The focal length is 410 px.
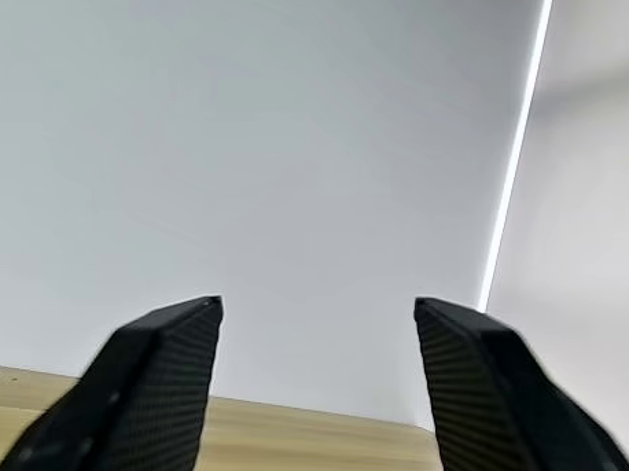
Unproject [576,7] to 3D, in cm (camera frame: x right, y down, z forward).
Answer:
(53.8, -46.7, 89.0)

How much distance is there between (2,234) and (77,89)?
21.8cm

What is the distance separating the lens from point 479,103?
35.60 inches

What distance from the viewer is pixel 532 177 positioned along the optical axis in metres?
0.903

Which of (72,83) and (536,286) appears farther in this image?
(536,286)

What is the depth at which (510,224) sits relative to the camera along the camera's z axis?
0.927 metres

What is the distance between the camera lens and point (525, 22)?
949 millimetres

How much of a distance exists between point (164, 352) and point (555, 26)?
1.108 m

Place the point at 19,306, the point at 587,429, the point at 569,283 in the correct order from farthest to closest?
the point at 569,283
the point at 19,306
the point at 587,429

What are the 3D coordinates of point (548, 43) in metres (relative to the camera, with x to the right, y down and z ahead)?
(0.502, -0.411, 0.926)

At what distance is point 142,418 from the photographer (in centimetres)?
6.1

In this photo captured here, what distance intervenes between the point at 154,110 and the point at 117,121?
0.054 meters

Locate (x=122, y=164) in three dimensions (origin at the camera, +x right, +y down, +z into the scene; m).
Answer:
(-0.275, -0.102, 0.602)

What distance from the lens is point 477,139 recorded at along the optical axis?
2.969ft

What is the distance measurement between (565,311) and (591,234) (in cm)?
15.2

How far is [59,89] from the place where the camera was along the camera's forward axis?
571mm

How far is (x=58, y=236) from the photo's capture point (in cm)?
56.8

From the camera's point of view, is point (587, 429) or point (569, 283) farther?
point (569, 283)

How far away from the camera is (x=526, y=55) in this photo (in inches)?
37.57

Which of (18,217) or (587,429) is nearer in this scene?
(587,429)

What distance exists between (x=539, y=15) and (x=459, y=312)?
44.14 inches

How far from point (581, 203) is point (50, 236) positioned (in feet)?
2.983

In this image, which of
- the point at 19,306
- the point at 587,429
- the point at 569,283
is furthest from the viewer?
the point at 569,283
